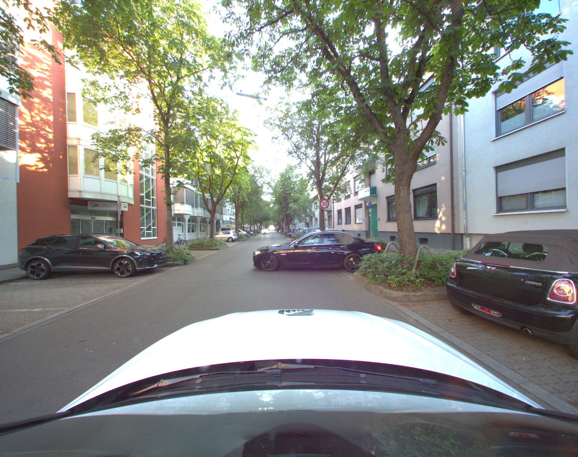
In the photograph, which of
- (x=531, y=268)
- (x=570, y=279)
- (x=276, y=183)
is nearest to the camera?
(x=570, y=279)

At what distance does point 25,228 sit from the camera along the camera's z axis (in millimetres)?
9709

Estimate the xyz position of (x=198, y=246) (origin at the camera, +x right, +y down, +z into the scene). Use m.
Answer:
(-7.52, 1.52, 17.25)

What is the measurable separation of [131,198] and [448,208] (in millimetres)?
19841

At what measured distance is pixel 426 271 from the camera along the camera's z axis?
4.99 metres

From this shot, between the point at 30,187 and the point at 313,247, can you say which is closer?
the point at 313,247

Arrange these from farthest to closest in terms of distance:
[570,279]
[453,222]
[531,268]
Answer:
1. [453,222]
2. [531,268]
3. [570,279]

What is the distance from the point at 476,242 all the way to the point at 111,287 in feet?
29.3

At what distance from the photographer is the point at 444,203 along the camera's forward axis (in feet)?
37.1

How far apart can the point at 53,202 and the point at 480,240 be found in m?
17.0

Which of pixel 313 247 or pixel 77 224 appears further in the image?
pixel 77 224

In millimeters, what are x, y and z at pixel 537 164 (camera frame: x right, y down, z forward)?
(8391, -2129, 7435)

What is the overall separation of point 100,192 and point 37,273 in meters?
6.78

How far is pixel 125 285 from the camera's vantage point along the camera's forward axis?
649 cm

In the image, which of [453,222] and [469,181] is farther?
[453,222]

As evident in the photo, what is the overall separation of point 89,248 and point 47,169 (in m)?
7.05

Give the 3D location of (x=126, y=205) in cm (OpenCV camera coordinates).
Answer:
(-1105, -142, 1438)

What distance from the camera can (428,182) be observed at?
1239cm

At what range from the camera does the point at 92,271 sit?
7601mm

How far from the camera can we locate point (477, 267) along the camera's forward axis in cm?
317

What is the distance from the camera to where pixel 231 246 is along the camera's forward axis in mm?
21949

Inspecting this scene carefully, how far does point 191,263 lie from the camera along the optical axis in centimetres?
1080

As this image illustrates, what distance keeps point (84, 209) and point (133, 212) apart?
2.80 m
